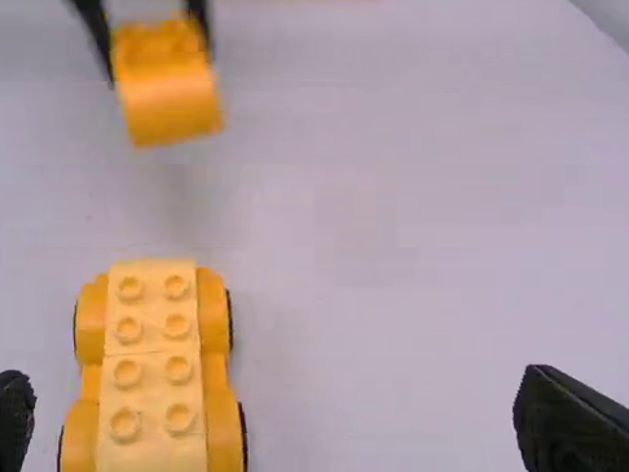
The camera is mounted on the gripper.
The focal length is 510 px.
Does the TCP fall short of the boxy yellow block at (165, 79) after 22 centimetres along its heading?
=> No
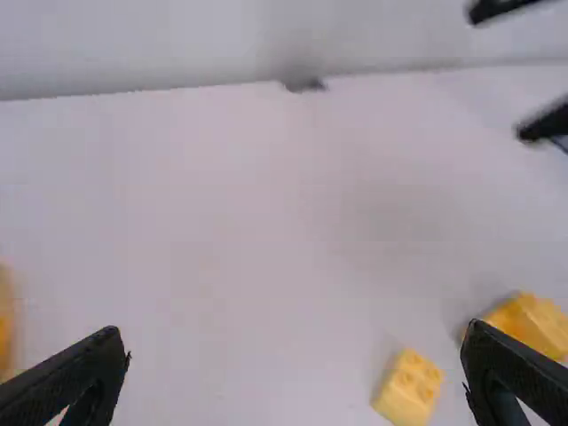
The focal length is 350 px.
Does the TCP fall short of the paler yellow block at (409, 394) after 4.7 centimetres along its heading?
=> Yes
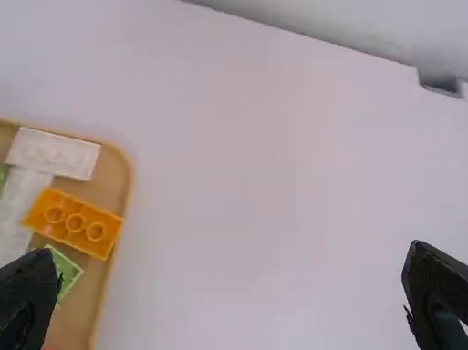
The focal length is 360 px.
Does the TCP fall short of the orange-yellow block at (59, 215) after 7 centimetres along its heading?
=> Yes
